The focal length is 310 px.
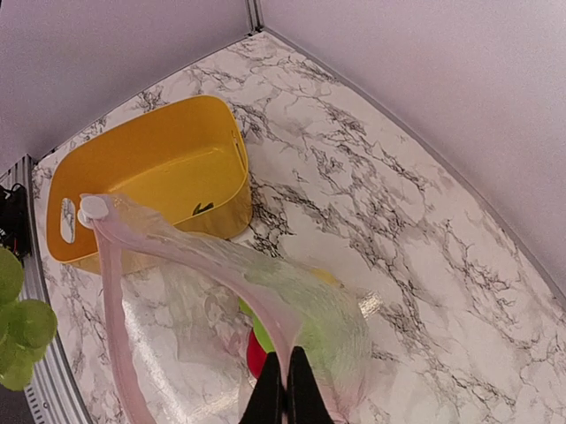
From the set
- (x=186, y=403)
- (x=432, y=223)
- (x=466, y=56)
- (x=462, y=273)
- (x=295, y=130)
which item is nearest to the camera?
(x=186, y=403)

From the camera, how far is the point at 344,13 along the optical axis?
485 millimetres

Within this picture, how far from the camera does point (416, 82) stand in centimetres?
44.8

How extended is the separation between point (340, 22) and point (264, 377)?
0.616 m

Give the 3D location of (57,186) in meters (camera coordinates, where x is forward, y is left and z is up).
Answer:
(0.401, 0.350, 0.036)

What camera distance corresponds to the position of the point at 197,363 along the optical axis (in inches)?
9.46

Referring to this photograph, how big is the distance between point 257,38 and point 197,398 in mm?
766

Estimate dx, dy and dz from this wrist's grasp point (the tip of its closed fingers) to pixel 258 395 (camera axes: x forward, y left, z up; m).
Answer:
(-0.026, 0.005, 0.004)

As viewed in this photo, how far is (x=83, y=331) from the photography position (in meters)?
0.395

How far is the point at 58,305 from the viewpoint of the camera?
41.9 centimetres

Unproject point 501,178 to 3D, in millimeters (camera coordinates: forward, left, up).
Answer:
(385, -354, 48)

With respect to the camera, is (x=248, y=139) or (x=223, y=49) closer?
(x=248, y=139)

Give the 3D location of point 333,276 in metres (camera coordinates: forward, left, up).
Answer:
(0.404, -0.079, -0.090)

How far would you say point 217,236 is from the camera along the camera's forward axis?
1.306 ft

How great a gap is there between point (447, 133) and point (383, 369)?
38.2cm

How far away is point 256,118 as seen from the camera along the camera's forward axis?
21.87 inches

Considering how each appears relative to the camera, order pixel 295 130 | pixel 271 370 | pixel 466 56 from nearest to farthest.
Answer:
pixel 271 370 < pixel 466 56 < pixel 295 130

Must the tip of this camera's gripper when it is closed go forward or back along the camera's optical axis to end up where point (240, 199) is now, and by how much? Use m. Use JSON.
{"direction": "forward", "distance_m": 0.263}

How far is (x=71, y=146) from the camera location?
1.974ft

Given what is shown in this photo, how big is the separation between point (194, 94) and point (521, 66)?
1.970 feet

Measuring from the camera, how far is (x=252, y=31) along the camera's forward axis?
2.466ft

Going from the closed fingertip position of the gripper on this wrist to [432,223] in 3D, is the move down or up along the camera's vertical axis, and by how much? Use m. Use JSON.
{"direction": "up", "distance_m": 0.030}

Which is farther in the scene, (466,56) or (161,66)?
(161,66)

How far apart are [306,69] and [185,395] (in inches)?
24.58

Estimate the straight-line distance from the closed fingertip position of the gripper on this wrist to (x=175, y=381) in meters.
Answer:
0.193

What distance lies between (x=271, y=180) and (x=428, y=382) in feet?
1.246

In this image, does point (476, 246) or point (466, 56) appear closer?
point (466, 56)
